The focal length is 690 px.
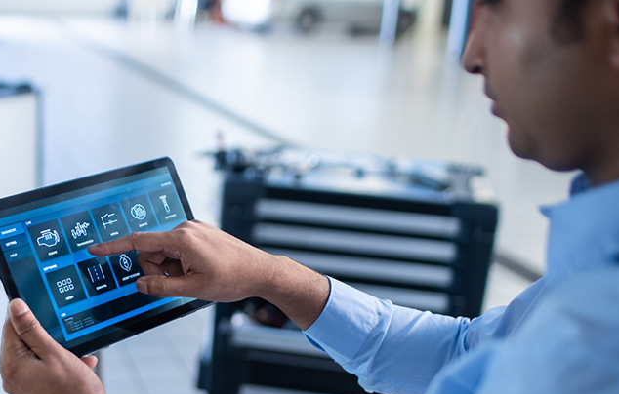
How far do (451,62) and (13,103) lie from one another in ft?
31.7

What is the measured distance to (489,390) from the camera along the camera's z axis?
2.03 ft

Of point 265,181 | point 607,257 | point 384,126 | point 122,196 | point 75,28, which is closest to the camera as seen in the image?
point 607,257

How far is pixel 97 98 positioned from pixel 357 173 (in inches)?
217

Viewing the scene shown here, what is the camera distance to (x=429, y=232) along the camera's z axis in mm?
2114

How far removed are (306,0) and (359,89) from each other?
5.97 meters

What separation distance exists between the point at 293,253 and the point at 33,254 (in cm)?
123

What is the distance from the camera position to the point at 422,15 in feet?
49.6

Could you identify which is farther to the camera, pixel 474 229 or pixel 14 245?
pixel 474 229

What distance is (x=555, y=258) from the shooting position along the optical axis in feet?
2.37

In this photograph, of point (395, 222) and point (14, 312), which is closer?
point (14, 312)

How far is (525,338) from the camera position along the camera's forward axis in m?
0.63

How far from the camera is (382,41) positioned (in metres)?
13.8

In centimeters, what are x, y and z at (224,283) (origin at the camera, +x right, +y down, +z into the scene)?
(-12, 12, 97)

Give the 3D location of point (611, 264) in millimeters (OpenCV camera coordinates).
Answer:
(287, 64, 654)

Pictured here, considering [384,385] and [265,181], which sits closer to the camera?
[384,385]

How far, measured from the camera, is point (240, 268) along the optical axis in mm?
977

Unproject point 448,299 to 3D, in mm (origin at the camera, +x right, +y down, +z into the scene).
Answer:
(432, 320, 2140)

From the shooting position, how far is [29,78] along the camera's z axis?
7507 millimetres

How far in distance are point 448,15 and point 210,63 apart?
8.02m

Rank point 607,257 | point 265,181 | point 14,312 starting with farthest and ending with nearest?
1. point 265,181
2. point 14,312
3. point 607,257

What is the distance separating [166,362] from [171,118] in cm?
407

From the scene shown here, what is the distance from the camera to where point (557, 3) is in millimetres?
671
